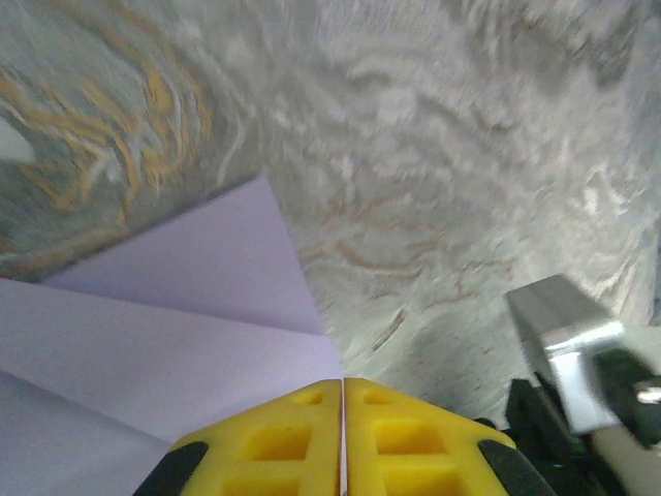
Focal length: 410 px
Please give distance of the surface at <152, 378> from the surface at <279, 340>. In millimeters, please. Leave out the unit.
41
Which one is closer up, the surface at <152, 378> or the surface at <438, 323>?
surface at <152, 378>
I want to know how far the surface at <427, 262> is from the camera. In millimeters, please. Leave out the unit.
185
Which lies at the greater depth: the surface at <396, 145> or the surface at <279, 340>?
surface at <396, 145>
